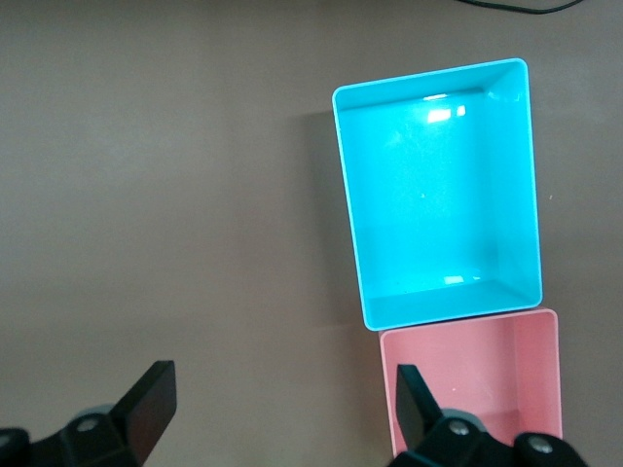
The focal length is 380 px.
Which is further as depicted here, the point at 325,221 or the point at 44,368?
the point at 44,368

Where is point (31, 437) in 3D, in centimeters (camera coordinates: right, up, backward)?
(-48.1, -34.5, -63.8)

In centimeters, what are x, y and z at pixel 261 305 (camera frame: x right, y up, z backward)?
(-8.4, -11.4, -60.4)

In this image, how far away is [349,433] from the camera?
2.079ft

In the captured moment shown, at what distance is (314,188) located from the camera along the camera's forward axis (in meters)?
0.576

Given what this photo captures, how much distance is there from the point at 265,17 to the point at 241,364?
53.7 centimetres

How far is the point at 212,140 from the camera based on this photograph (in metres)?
0.568

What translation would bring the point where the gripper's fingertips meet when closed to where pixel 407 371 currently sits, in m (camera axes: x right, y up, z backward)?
(0.045, 0.010, 0.026)

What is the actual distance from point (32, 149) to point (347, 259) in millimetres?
513

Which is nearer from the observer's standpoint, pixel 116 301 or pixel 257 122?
pixel 257 122

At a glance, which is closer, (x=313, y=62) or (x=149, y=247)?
(x=313, y=62)

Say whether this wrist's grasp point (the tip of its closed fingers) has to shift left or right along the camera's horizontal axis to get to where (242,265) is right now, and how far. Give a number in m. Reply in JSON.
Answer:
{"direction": "left", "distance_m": 0.101}

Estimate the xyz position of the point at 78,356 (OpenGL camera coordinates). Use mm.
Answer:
(-390, -202, -618)

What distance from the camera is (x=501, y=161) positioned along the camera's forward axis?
0.537 m

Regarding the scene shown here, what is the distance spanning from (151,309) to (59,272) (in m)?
0.157

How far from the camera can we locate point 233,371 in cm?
62.0

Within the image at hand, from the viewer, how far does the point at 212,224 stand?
586mm

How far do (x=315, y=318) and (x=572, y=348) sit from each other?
16.56 inches

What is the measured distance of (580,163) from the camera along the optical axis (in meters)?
0.565

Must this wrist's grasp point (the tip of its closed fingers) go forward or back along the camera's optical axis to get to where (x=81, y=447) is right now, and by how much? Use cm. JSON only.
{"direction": "back", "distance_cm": 6.6}

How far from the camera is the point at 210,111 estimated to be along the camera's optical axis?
0.562m

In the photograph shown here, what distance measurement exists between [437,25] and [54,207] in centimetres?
64.3

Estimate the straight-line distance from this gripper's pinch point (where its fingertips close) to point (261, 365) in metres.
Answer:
0.486

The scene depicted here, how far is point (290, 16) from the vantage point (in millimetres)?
541

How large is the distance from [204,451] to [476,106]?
714mm
